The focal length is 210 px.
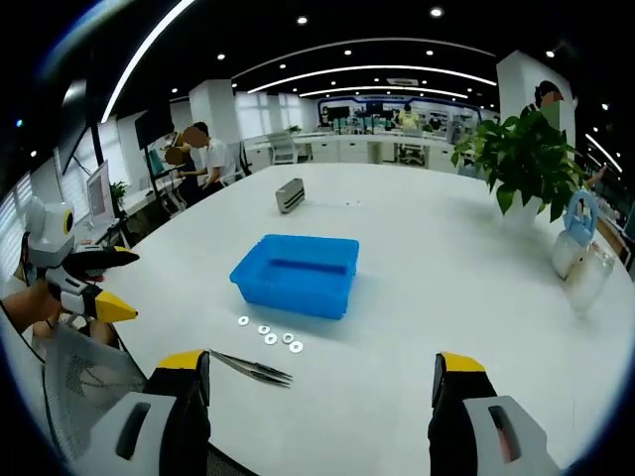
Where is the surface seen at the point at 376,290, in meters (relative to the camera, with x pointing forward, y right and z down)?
(0.293, 0.081, 0.055)

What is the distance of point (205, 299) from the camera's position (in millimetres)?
307

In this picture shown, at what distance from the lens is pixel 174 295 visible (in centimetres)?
32.1

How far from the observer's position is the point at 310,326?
25.5cm

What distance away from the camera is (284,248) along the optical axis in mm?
363

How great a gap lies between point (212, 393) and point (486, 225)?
624 mm

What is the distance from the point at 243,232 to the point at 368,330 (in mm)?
371

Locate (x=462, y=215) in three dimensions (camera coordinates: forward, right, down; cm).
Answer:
(44.6, 36.7, -9.4)

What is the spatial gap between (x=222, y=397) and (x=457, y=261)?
0.409 metres

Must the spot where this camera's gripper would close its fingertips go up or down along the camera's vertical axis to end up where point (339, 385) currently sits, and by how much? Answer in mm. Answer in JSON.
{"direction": "down", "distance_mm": 78}

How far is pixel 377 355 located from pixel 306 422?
0.356 feet

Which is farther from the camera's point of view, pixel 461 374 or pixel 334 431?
pixel 334 431

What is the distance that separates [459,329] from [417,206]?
369mm

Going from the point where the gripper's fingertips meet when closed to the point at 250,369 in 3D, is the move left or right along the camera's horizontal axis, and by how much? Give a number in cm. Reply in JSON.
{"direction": "left", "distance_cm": 8.6}

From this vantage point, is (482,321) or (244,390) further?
(482,321)

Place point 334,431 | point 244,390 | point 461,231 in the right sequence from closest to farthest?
point 334,431 < point 244,390 < point 461,231

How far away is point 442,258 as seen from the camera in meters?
0.330

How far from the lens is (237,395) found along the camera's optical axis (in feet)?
0.592

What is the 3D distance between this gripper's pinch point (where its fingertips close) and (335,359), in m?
0.107

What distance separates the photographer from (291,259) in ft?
1.205

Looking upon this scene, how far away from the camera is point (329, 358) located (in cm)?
21.6

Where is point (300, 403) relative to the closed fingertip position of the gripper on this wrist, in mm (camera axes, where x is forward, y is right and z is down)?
(49, -25, 93)

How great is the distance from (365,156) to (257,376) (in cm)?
254.6

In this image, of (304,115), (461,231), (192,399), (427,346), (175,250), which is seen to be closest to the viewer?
(192,399)

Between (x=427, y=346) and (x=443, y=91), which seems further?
(x=443, y=91)

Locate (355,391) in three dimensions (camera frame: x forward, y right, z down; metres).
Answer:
(0.180, 0.036, 0.143)

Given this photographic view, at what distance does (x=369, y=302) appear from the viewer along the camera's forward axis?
0.904 ft
